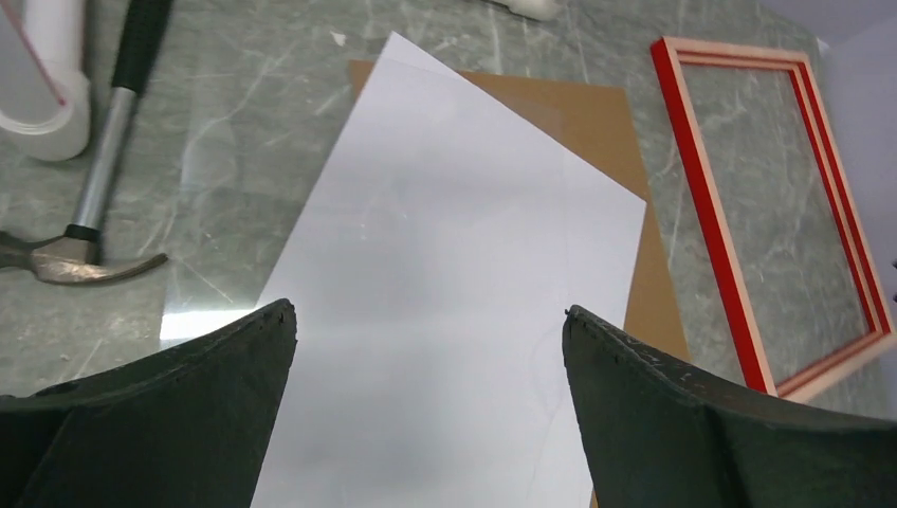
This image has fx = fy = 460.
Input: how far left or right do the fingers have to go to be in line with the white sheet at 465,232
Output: 1.9 cm to the right
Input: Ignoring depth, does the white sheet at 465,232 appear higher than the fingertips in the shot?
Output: yes
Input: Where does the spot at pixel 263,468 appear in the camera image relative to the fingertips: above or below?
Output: below
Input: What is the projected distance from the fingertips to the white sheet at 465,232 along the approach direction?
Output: about 16.7 cm
